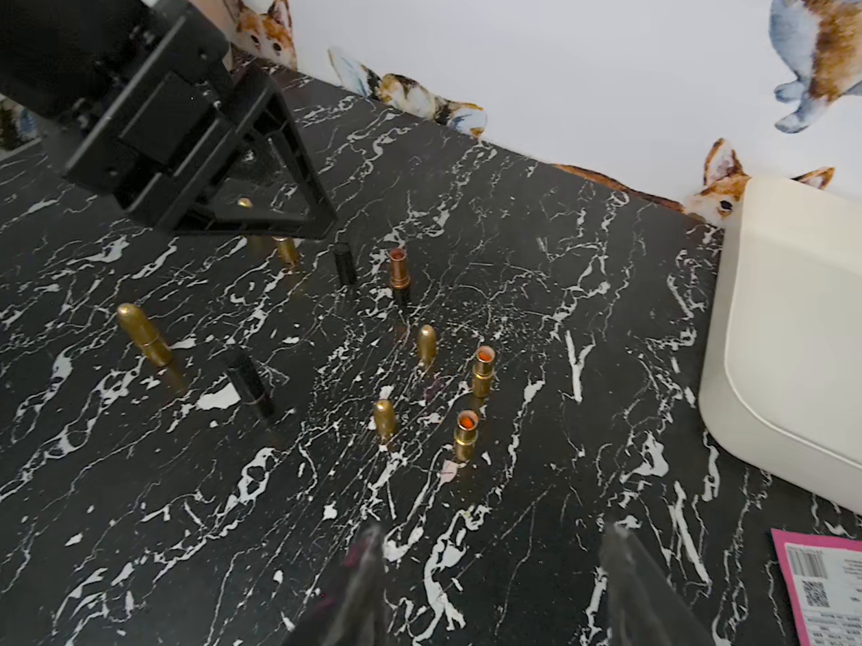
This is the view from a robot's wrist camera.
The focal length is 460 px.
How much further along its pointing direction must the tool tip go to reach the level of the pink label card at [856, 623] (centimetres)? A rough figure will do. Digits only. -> 15
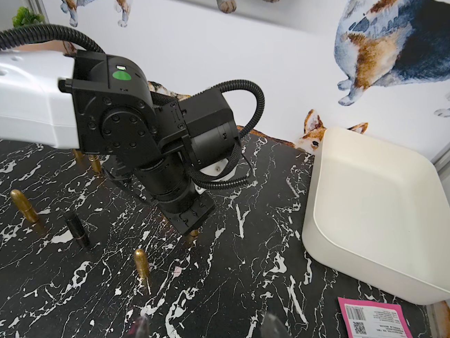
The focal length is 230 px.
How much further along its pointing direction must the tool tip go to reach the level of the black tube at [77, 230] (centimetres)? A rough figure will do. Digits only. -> 25
